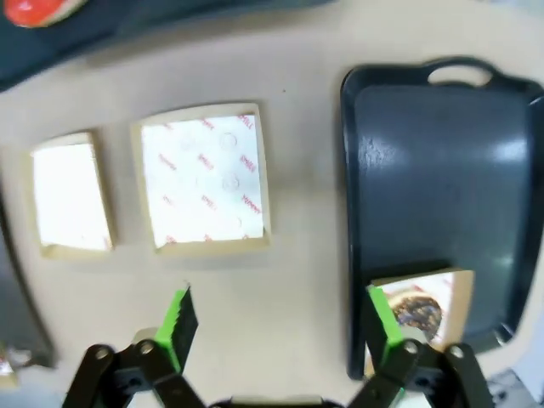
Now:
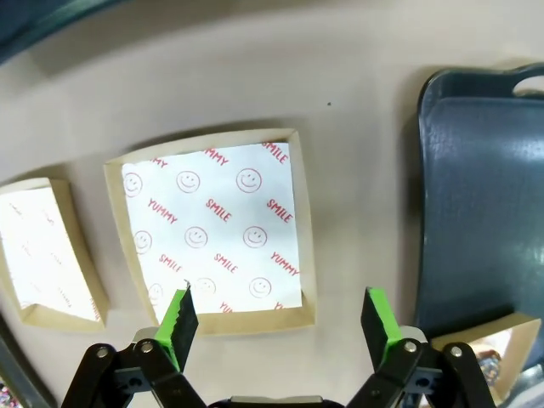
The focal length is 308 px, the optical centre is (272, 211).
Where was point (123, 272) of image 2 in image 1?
[133, 210]
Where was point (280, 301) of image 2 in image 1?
[247, 233]
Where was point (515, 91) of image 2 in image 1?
[429, 80]
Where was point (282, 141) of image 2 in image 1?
[250, 114]
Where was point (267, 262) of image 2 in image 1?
[238, 203]
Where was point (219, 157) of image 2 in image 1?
[208, 124]
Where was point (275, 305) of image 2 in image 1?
[243, 236]
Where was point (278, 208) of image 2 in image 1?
[247, 161]
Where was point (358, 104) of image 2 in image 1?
[304, 92]
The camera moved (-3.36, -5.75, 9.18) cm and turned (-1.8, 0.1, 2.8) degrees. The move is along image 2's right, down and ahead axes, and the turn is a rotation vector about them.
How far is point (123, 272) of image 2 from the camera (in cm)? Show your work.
In image 1: (133, 210)
Lens distortion: too large to triangulate
Depth ≈ 24.5 cm
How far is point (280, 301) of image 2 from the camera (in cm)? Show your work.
In image 1: (247, 233)
Lens distortion: small
With the camera's turn undone = (247, 233) rotated by (1.8, -0.1, -2.8) degrees = (247, 225)
Parallax in y = 225 - 301 = -76 px
Pixels from centre = 225 - 211 = 14 px
Depth = (focal length * move down - pixels from centre * move ahead) / parallax = (308 * (-5.75) - 14 * 9.18) / (-76) = (-1771 - 128.52) / (-76) = -1899.52 / (-76) = 25.0 cm
